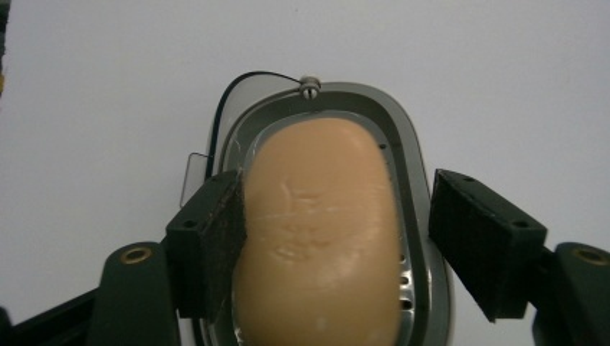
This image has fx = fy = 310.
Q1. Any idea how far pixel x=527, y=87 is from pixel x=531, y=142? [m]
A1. That's roughly 0.050 m.

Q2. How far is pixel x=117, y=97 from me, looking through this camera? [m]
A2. It's 0.191 m away.

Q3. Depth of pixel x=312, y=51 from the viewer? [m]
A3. 0.222 m or so.

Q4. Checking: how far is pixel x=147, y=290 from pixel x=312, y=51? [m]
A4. ~0.202 m

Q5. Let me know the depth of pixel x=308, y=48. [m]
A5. Approximately 0.224 m.

